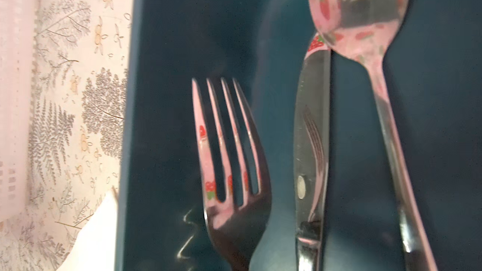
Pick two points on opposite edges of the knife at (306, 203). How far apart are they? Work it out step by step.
Physical size ~ 1.3 cm
Endpoints: (295, 203), (324, 204)
Size in the image = sqrt((324 - 295)**2 + (204 - 203)**2) = 29 px
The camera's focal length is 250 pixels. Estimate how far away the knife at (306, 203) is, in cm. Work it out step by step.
Depth = focal length * physical size / size in the image = 250 * 1.3 / 29 = 11.2 cm
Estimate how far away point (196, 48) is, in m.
0.102
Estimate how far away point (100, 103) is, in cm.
22.8
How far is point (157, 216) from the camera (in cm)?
10.1
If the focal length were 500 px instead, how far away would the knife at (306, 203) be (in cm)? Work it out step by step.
Depth = focal length * physical size / size in the image = 500 * 1.3 / 29 = 22.4 cm
